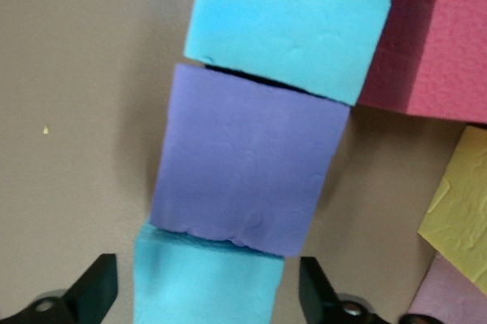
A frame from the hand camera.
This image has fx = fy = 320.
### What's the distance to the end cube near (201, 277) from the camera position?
0.118 m

